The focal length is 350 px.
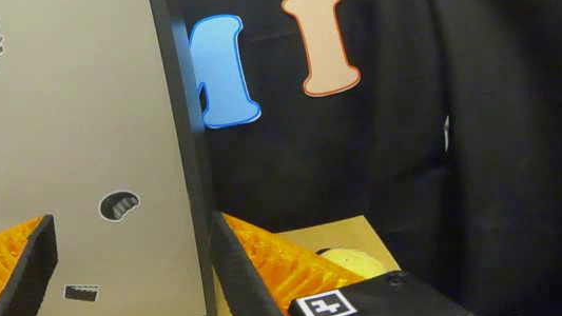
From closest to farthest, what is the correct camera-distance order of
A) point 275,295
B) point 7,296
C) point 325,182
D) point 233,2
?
point 7,296
point 275,295
point 233,2
point 325,182

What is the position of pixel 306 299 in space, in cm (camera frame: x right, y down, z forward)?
(1.2, 4.8, 9.5)

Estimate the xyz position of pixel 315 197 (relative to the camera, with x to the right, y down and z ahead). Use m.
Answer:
(0.107, 0.130, 0.987)

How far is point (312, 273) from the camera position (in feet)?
0.387

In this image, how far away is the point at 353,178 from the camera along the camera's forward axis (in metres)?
0.995

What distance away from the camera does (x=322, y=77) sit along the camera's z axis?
2.908ft

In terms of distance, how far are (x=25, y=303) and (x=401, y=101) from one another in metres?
0.952

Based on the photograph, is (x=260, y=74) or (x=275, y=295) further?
(x=260, y=74)

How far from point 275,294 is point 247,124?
781 millimetres

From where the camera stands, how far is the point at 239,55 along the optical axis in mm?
803

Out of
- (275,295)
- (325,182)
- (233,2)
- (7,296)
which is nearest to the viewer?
(7,296)

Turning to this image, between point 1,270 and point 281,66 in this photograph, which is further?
point 281,66

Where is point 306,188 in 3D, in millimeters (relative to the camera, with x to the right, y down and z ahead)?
(76, 97, 970)

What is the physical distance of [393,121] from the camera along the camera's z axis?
0.931 metres

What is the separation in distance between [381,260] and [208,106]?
609mm

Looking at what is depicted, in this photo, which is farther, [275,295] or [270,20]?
[270,20]

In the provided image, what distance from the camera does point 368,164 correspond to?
0.985 metres

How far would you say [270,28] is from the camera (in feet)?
2.676

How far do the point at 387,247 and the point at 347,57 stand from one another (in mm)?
653

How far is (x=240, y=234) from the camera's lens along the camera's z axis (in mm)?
141

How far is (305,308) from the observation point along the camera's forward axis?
0.091 meters

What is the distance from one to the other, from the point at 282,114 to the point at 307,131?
9.0 cm

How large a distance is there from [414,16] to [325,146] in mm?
477
